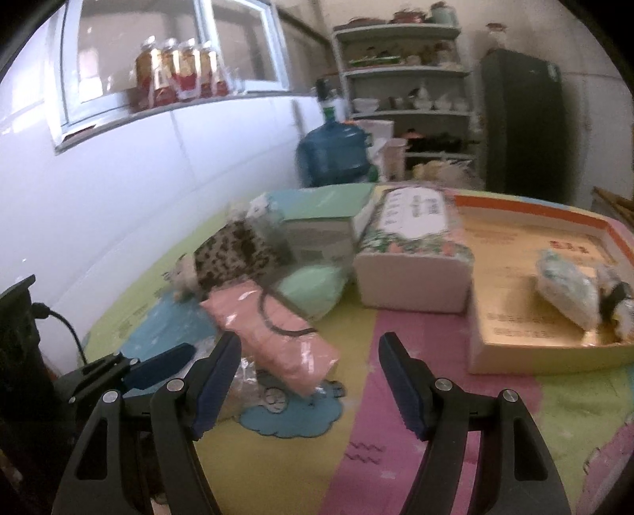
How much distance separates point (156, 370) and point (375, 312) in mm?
171

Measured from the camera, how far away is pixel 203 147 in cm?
46.4

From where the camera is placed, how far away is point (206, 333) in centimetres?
20.8

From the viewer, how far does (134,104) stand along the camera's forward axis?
31.9cm

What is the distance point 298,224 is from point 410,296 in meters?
0.107

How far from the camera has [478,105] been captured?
112.9 centimetres

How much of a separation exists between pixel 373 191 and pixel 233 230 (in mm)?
138

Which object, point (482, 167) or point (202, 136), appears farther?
point (482, 167)

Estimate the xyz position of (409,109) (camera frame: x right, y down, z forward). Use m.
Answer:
(0.730, -1.202, 1.425)

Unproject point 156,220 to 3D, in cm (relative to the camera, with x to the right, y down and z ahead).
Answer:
(-28.7, -9.5, 38.0)

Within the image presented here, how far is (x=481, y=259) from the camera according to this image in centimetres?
20.3

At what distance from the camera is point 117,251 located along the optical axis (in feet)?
1.008

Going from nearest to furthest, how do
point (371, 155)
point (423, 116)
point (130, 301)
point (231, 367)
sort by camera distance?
1. point (231, 367)
2. point (130, 301)
3. point (371, 155)
4. point (423, 116)

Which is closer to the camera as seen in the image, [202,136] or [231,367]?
[231,367]

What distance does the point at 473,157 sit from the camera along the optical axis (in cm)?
140.8

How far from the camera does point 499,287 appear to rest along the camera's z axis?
0.556ft

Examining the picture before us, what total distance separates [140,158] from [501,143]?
202.4 cm

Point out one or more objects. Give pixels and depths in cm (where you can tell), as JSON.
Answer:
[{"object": "orange-rimmed tray", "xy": [527, 357]}, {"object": "green box", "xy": [317, 222], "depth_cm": 19.6}, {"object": "pink packet", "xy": [274, 337], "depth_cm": 14.5}, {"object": "tissue pack", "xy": [412, 262], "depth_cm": 15.1}, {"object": "white tiled wall", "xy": [119, 190], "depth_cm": 29.7}, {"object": "water jug", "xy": [333, 155]}]
